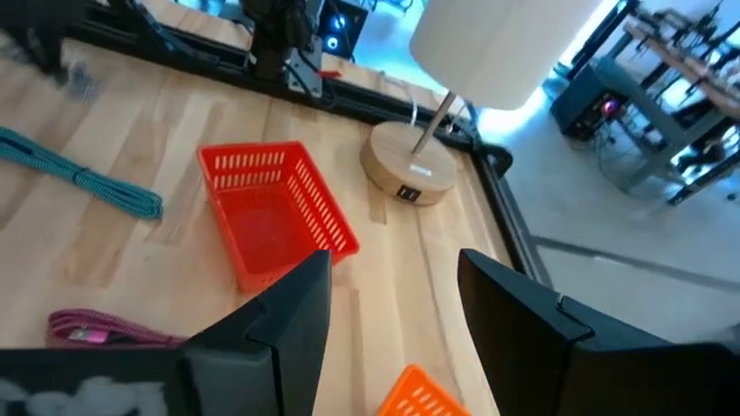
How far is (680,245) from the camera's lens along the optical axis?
2645mm

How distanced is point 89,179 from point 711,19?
13.541 ft

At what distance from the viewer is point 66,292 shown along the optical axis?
0.942 ft

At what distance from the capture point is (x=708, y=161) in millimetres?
2856

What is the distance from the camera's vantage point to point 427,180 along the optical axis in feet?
1.660

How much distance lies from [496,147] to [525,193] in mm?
1850

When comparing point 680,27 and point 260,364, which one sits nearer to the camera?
point 260,364

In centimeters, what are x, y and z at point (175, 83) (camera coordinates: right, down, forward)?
(-24.8, -15.9, 48.3)

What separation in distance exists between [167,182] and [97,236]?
0.085m

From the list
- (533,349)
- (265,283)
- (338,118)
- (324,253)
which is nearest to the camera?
(533,349)

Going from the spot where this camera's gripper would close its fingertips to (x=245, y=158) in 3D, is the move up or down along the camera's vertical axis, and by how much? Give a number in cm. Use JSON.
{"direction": "up", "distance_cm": 6.8}

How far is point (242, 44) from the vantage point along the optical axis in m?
0.597

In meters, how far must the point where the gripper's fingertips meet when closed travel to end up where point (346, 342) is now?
0.265

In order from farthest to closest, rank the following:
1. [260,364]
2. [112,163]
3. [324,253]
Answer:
[112,163], [324,253], [260,364]

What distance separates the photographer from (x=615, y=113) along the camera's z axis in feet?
9.950

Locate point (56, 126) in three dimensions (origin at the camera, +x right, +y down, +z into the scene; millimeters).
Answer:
(-315, -81, 376)

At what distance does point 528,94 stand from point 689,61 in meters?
3.350

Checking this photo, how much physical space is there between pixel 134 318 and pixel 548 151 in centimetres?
300.1

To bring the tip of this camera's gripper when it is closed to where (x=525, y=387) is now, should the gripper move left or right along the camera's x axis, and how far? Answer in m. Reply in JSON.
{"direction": "right", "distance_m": 0.022}

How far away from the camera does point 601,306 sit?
191.1cm

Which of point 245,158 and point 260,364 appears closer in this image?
point 260,364

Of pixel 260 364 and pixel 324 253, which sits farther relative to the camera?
pixel 324 253

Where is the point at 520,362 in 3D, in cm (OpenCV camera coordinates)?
(3.2, 3.2, 7.8)

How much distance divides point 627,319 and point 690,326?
1.649 feet

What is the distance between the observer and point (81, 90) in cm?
41.7

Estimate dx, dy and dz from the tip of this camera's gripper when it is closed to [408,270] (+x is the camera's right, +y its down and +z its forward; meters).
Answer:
(0.037, 0.055, 0.325)

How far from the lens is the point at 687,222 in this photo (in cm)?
294.8
